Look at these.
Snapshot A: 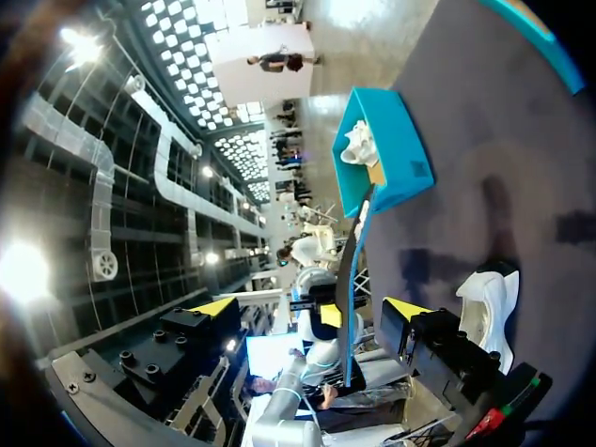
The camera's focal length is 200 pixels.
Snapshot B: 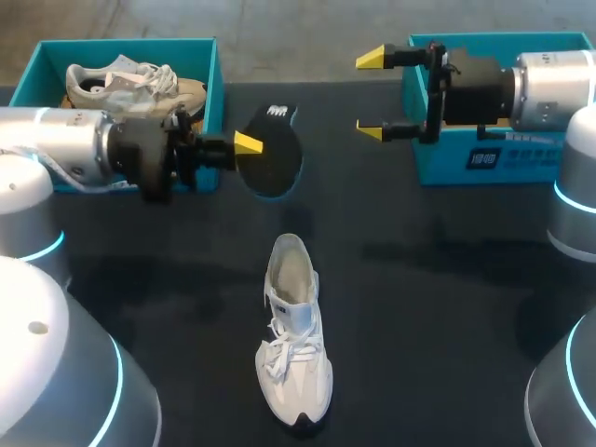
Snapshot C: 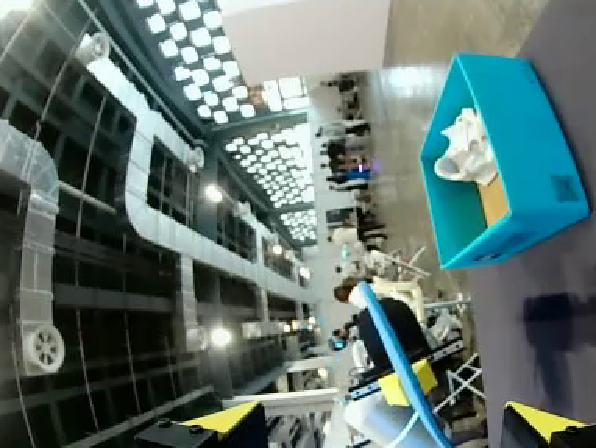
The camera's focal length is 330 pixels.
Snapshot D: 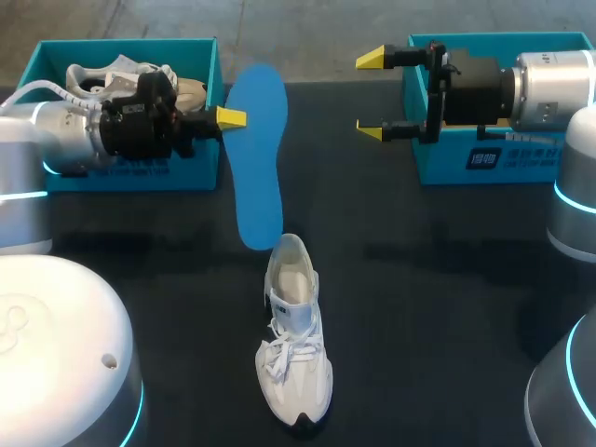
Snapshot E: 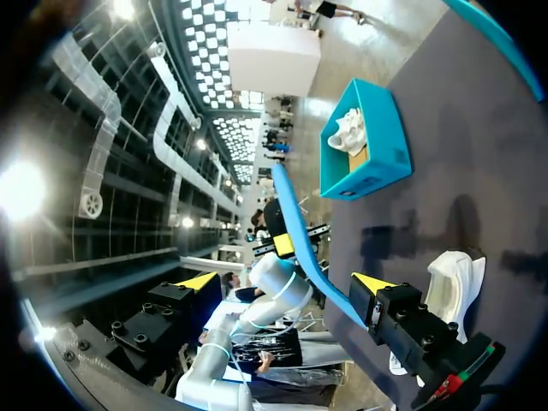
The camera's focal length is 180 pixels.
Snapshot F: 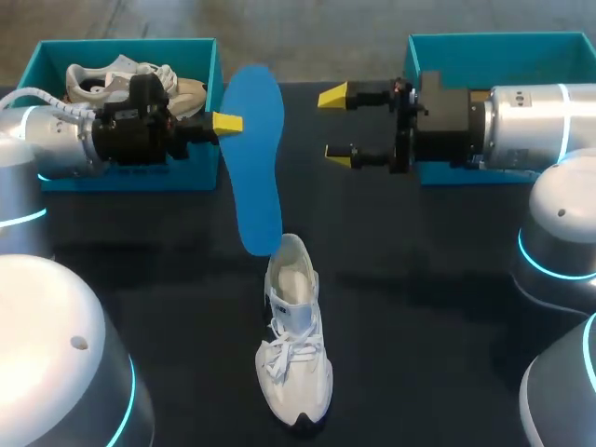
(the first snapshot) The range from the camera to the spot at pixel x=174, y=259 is 16.4 feet.
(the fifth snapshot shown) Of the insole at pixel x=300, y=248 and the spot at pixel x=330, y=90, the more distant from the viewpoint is the spot at pixel x=330, y=90.
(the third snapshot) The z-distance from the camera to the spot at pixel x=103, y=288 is 15.0 feet.
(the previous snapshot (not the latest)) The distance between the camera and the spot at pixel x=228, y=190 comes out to 25.0 feet.
